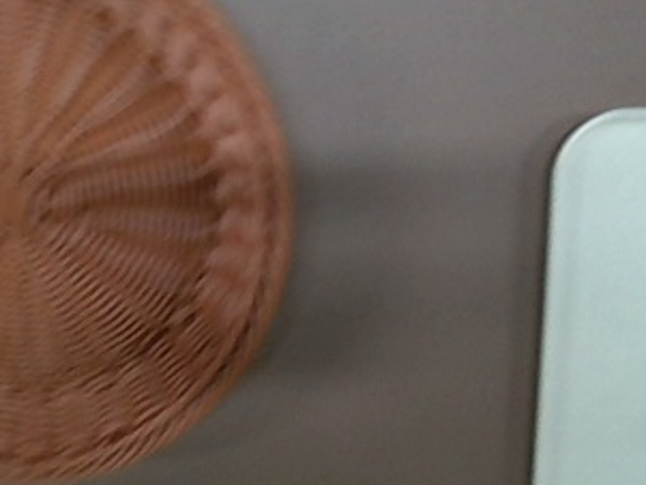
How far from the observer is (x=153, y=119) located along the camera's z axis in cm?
42.4

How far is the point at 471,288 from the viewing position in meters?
0.475

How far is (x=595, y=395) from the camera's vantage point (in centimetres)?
49.6

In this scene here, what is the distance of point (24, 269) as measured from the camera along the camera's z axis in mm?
440

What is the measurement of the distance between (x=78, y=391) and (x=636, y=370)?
0.316 metres

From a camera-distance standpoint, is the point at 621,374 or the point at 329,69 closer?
the point at 329,69

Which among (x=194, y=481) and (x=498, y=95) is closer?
(x=498, y=95)

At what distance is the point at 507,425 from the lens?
499mm

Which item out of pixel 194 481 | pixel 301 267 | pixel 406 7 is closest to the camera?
pixel 406 7

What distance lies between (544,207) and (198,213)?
7.34 inches

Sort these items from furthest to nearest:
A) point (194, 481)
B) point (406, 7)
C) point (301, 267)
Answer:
point (194, 481), point (301, 267), point (406, 7)

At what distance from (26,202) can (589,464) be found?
0.356 metres

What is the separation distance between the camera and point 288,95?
43.9 cm

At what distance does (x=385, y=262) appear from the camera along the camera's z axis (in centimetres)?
46.8

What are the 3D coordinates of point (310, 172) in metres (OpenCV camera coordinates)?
(-0.008, -0.037, 0.451)

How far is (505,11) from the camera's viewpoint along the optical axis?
17.23 inches

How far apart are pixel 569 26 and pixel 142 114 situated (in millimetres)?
223

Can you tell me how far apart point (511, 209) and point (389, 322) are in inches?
3.58

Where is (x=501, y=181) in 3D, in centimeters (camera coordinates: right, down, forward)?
(9.4, -3.3, 46.0)

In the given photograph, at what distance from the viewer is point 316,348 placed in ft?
1.567

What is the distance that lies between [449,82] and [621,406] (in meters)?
0.213

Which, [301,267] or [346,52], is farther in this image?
[301,267]

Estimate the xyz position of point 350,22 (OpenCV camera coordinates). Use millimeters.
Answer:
(13, -113, 432)
